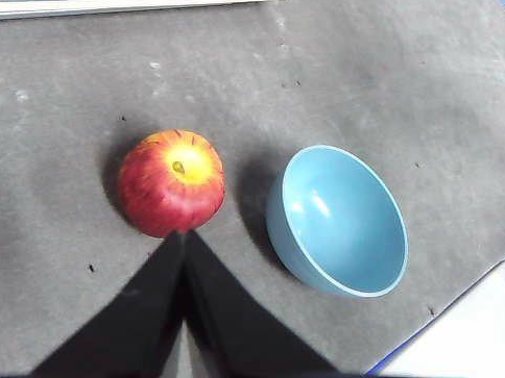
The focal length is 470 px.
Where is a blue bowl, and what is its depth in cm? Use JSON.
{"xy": [335, 222], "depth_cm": 42.7}
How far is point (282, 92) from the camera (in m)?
0.495
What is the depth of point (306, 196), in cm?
43.2
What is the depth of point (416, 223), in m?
0.492
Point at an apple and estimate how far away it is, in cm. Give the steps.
Pixel: (170, 177)
Edge pixels: (120, 198), (221, 165)
Size in pixels = sqrt((221 - 120)**2 + (198 - 165)**2) = 106 px
Physical size ~ 7.3 cm
Depth = focal length * physical size / size in pixels = 470 * 7.3 / 106 = 32.4 cm
